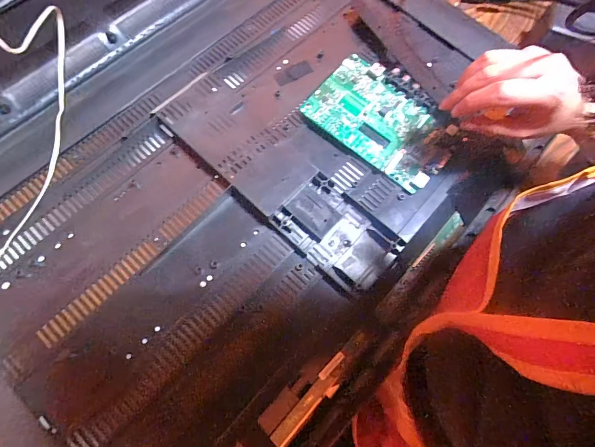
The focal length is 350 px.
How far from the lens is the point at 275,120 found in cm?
37.0

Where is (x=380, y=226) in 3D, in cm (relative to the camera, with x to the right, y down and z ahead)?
(8.0, 0.3, 34.2)

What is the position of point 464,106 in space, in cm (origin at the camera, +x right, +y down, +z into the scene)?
(13.5, -9.4, 28.7)

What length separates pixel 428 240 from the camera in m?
0.349

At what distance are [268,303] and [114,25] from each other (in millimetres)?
370

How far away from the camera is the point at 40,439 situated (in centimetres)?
27.0

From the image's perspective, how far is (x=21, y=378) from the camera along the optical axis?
0.280 metres

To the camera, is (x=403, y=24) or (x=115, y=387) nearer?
(x=115, y=387)

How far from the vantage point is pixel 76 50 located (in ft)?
1.285

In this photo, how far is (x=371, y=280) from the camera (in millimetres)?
329

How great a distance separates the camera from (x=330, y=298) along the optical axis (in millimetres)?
320

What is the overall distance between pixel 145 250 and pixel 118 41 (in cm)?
26.4

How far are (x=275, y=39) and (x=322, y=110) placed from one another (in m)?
0.111

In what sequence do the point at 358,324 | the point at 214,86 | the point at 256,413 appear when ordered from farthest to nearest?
the point at 214,86, the point at 358,324, the point at 256,413

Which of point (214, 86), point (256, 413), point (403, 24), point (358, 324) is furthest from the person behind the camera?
point (403, 24)

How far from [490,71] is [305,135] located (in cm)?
17.1

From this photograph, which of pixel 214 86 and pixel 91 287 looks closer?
pixel 91 287

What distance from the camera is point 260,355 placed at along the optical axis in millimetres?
299

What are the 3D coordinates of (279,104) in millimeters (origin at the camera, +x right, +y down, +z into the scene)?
(-20, -128, 380)

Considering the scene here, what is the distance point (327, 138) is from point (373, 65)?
101 mm

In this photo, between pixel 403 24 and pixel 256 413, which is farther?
pixel 403 24

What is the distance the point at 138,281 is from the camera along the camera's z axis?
311mm

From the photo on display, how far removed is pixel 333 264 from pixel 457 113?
0.166m
